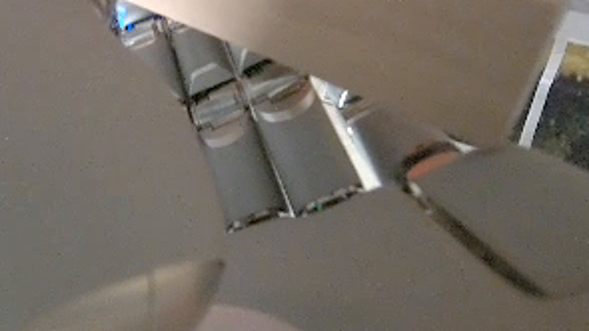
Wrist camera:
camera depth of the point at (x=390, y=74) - 10 cm
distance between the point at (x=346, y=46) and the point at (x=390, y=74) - 1 cm
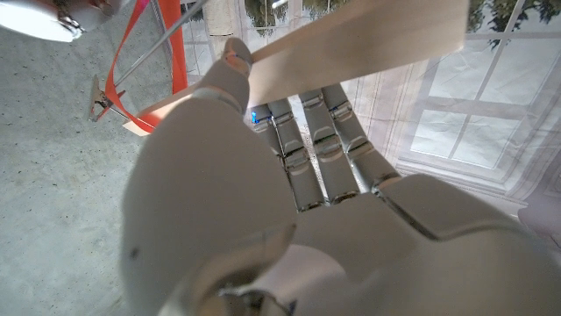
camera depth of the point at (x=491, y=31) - 38 cm
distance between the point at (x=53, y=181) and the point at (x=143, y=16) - 68 cm
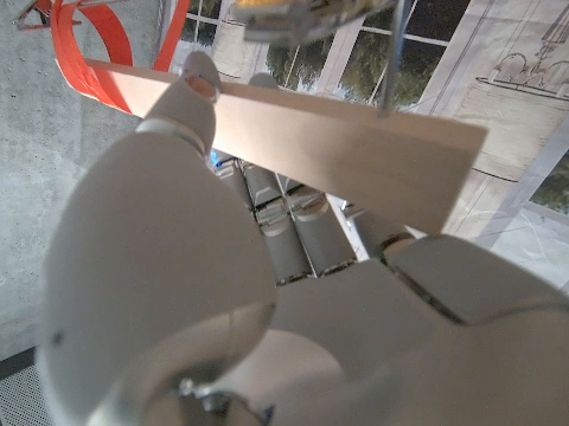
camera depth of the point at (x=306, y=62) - 58 cm
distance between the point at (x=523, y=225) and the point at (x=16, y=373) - 162 cm
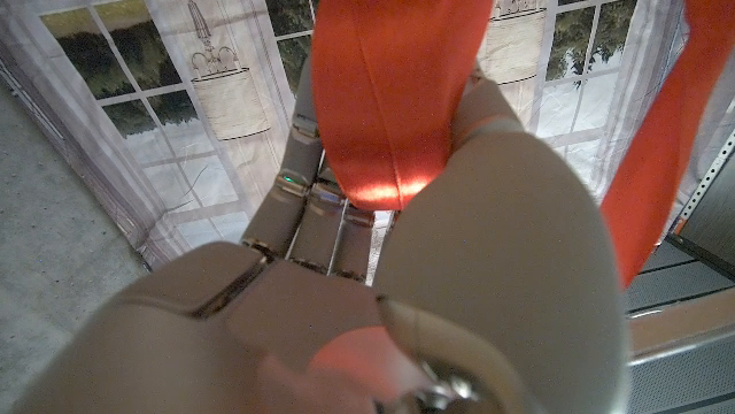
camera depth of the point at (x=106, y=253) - 62 cm
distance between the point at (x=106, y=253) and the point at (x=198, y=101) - 44 cm
